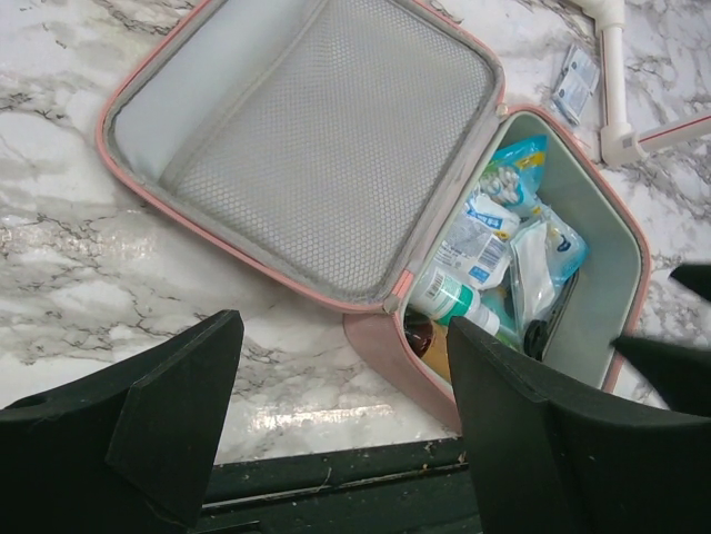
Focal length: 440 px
From the viewpoint, the loose blue packet @ column 576, row 83 is farther than the point at column 224, row 361 by approximately 390 millimeters.
Measured from the camera, the point at column 349, row 307 is 278 millimeters away.
A string stretched from the loose blue packet @ column 576, row 83 to the point at column 289, row 337 would measure 462 millimeters.
In this image, the depth of the point at column 379, row 288 is roughly 289 millimeters.
